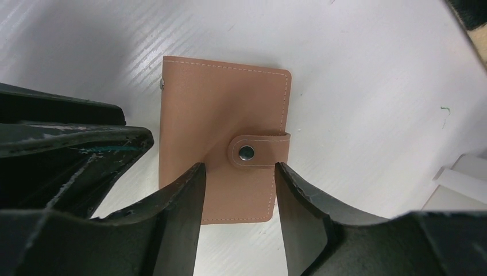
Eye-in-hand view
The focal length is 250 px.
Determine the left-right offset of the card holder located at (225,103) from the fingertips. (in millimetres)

Left by 8 millimeters.

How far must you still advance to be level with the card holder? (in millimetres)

28 millimeters.

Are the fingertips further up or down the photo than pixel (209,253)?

Up.

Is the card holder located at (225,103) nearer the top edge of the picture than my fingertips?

Yes.

